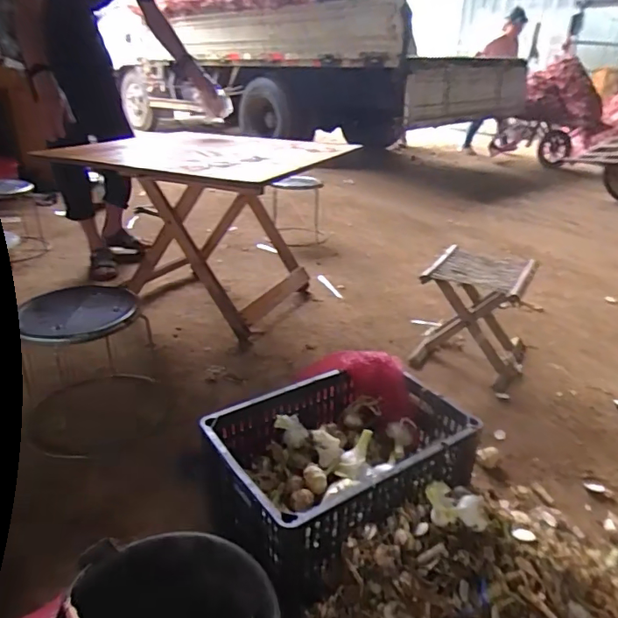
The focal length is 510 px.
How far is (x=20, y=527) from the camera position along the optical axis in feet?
3.056

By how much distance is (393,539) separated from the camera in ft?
2.622

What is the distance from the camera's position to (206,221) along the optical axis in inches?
113.66

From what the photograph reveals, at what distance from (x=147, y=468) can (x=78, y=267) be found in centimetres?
133.4

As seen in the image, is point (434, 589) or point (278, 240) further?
point (278, 240)

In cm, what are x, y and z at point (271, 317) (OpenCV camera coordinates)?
(-13.1, 2.9, 178.4)

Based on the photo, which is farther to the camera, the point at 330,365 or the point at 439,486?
the point at 330,365

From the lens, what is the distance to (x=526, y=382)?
147.6cm

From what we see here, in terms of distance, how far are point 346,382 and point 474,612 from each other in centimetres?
46.9

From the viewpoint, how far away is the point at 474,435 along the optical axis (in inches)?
36.30

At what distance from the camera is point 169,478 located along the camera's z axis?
3.592 feet

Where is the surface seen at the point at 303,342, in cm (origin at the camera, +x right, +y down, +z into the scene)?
(-1.9, 11.3, 169.8)

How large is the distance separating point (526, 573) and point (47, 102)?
5.550 ft

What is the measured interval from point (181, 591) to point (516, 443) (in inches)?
33.69

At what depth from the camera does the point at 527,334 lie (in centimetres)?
174.5

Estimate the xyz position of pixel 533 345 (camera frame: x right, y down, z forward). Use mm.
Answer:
(749, 121, 1695)

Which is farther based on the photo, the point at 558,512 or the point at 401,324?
the point at 401,324

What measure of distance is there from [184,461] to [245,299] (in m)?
0.872

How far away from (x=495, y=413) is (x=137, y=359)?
102.1 centimetres

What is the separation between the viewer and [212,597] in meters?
0.721

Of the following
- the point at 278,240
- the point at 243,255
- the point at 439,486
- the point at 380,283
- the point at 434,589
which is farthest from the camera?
the point at 243,255

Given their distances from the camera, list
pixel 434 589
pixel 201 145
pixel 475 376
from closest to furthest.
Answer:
1. pixel 434 589
2. pixel 475 376
3. pixel 201 145

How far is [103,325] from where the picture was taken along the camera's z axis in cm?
108.8
